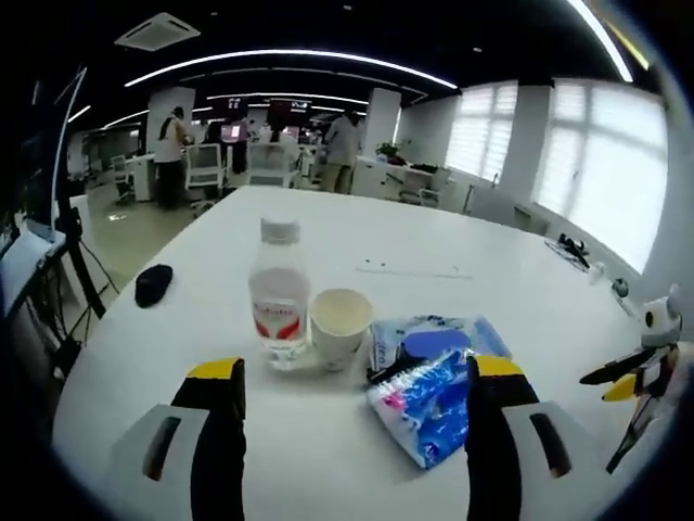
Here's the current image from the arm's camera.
Q1. Can you see a paper cup?
A1. yes

Q2. Which is nearer to the camera, would you say: the point at (447,111) or the point at (524,320)? Answer in a sentence.
A2. The point at (524,320) is closer to the camera.

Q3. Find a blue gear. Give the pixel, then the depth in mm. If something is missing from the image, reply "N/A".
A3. N/A

Q4. What is the distance between the camera and the point at (217,320)? I need it in mm. Answer in a sentence.
A4. It's 277 mm away.

